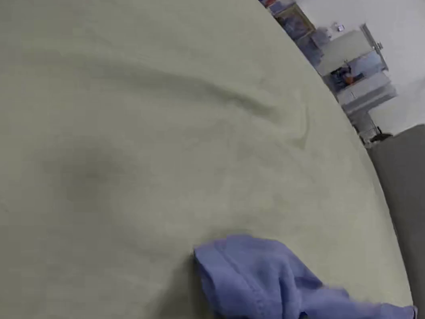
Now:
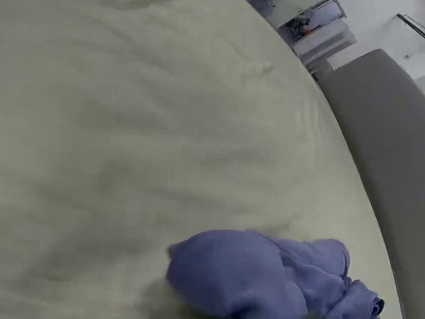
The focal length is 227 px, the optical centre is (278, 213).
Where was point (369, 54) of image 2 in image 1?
[415, 128]
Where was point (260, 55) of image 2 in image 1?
[346, 157]
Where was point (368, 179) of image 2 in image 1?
[403, 245]
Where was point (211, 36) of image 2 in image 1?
[332, 159]
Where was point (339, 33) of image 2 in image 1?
[381, 86]
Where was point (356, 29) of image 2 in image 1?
[397, 83]
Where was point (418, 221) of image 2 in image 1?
out of view
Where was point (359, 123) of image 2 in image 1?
[400, 194]
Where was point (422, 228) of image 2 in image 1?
out of view
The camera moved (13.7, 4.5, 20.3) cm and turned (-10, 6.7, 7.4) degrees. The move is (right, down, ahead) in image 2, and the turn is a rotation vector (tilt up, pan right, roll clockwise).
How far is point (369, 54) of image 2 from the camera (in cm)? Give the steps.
In image 1: (415, 128)
Lens distortion: too large to triangulate
Estimated depth: about 111.6 cm
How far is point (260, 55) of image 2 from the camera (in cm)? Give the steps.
In image 1: (346, 157)
Lens distortion: too large to triangulate
Estimated depth: about 40.9 cm
